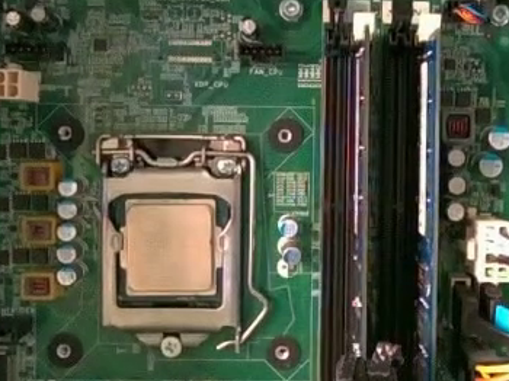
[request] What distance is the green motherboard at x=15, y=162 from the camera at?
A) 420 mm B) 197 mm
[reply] B
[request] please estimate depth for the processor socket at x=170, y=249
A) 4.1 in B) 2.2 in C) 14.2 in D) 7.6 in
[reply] D
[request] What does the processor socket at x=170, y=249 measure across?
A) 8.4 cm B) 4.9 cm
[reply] B
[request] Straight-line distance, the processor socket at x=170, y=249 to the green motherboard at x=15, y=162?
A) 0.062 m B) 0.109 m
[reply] A
